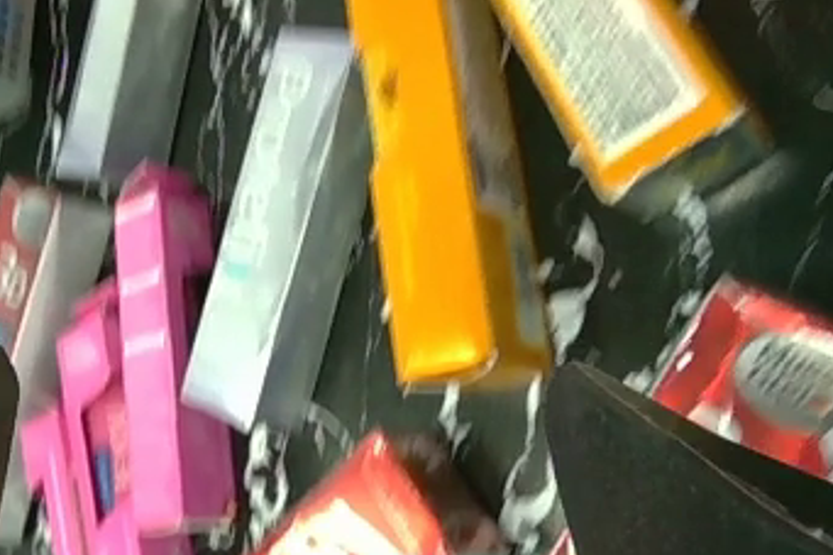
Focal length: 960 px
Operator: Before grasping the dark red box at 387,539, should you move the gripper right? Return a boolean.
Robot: true
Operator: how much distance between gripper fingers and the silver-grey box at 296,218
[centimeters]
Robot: Roughly 25.6 centimeters.
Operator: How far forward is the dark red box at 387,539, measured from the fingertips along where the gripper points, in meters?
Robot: Close to 0.062 meters.
